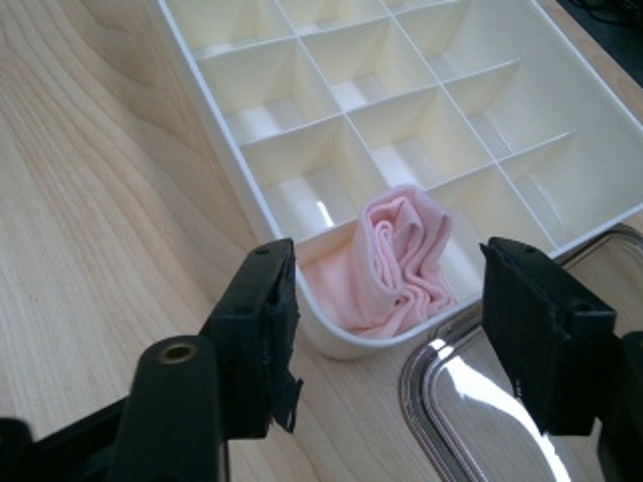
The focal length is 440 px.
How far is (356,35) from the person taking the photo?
261mm

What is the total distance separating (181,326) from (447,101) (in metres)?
0.188

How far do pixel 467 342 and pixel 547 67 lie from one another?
0.545 ft

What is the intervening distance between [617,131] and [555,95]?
43 mm

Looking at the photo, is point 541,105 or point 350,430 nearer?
point 350,430

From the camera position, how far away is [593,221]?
24.5cm

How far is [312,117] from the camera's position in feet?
0.880

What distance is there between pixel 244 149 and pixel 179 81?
10.1 cm

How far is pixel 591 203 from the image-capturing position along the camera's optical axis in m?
0.244

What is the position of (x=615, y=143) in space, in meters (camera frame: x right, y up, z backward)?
(0.157, 0.052, -0.221)

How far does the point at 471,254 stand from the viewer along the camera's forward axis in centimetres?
25.7

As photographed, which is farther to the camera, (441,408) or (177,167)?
(177,167)

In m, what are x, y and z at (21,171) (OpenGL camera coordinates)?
(-0.162, 0.038, -0.247)

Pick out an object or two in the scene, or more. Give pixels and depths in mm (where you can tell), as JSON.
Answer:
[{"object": "clear lid", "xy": [491, 422]}, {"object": "white tray", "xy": [619, 151], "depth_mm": 221}, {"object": "table", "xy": [51, 250], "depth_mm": 231}, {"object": "pink cloth", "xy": [390, 264], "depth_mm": 195}]

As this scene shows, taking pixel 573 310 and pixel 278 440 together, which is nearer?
pixel 573 310

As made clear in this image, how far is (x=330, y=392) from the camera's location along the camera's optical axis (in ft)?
0.718

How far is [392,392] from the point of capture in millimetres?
222

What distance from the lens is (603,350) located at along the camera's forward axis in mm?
66
